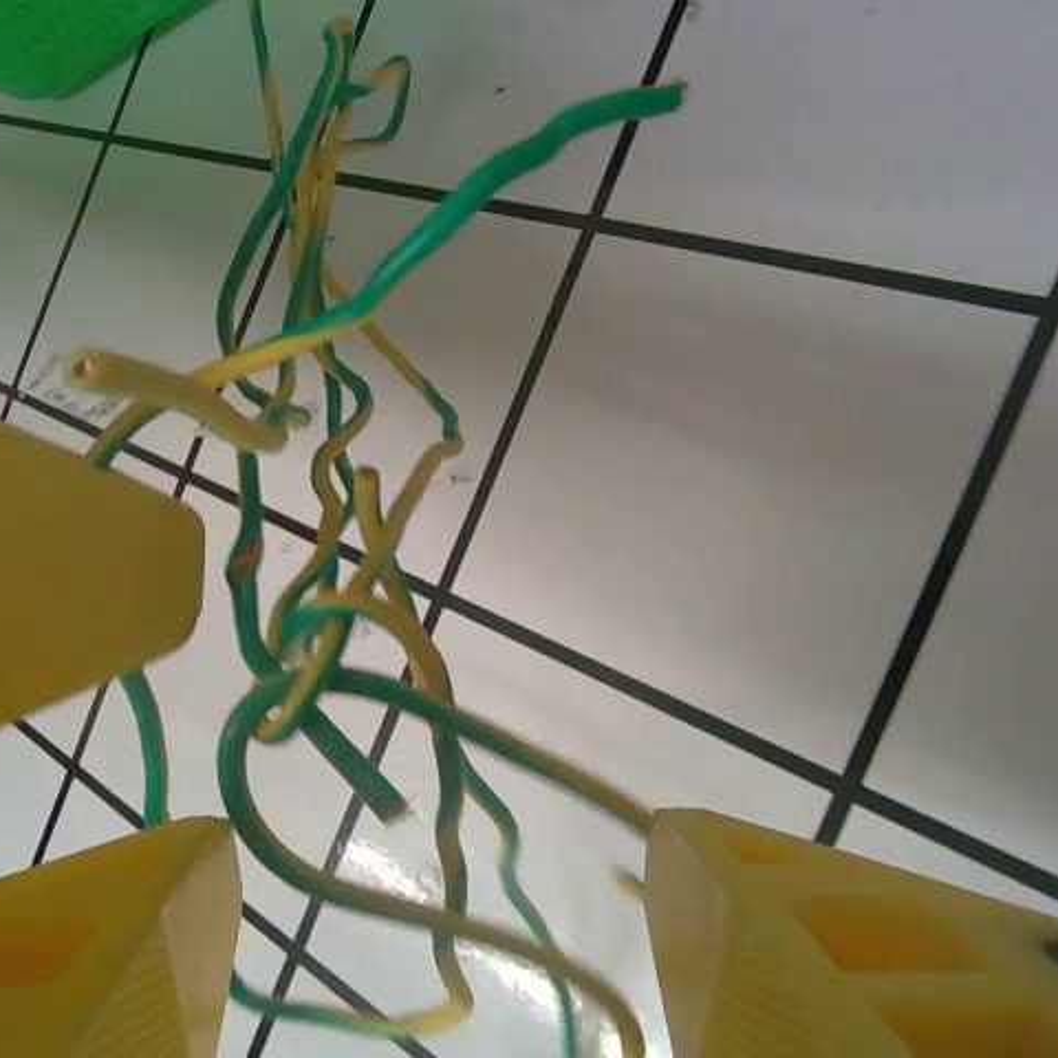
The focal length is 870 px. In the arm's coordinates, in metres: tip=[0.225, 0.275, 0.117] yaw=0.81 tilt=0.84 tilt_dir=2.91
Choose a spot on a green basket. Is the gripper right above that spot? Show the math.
Green basket: pixel (34, 49)
Where the gripper would land: (687, 800)
Error right in the picture: about -0.194 m
Error up in the picture: about 0.250 m
Picture right, in the arm's axes = (cos(yaw), sin(yaw)) = (cos(0.81), sin(0.81)) = (0.689, 0.724)
Picture up, in the arm's axes = (-sin(yaw), cos(yaw)) = (-0.724, 0.689)
Move = error right * picture right + error up * picture up = -0.194 * (0.689, 0.724) + 0.250 * (-0.724, 0.689) = (-0.315, 0.032) m
New position = tip + move = (0.225, 0.275) + (-0.315, 0.032) = (-0.090, 0.307) m
Distance to move = sqrt((-0.315)^2 + 0.032^2) = 0.317 m
Lined up (within 0.02 m)? 0.317 >= 0.02, so no
